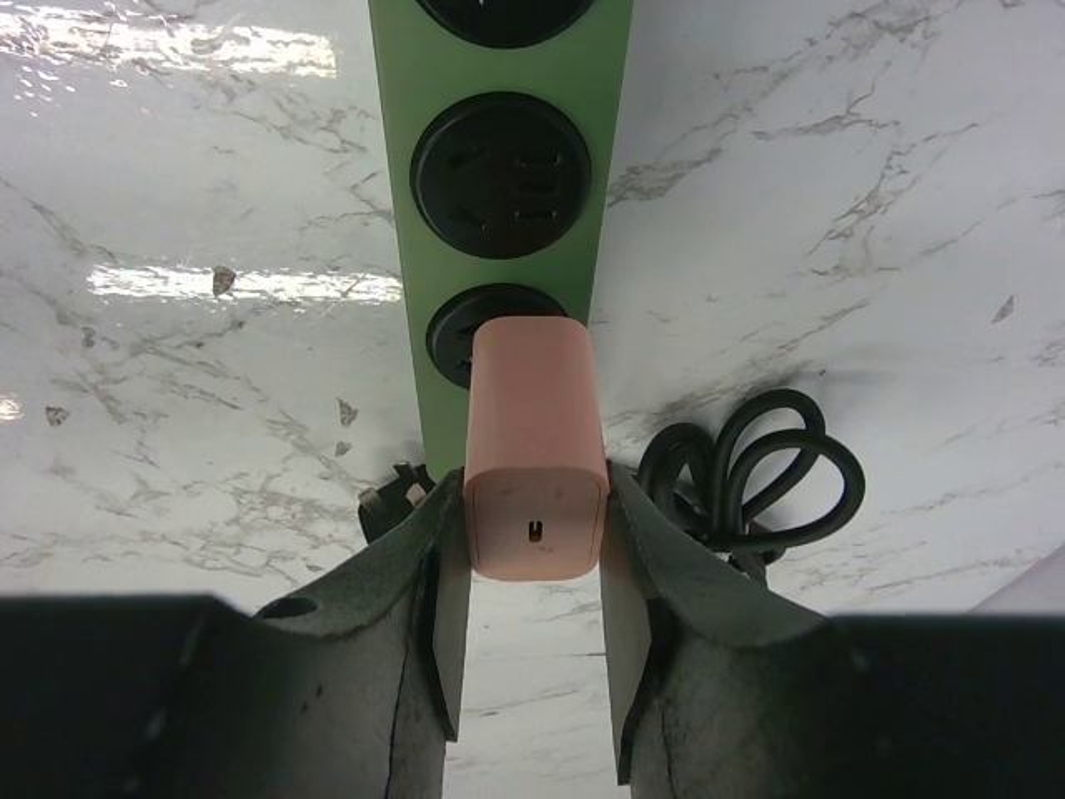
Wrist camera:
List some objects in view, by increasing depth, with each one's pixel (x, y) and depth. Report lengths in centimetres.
1. green power strip: [423, 69], 11.4 cm
2. black power plug: [495, 175], 12.9 cm
3. black power plug: [450, 335], 15.8 cm
4. black coiled cable: [691, 476], 25.9 cm

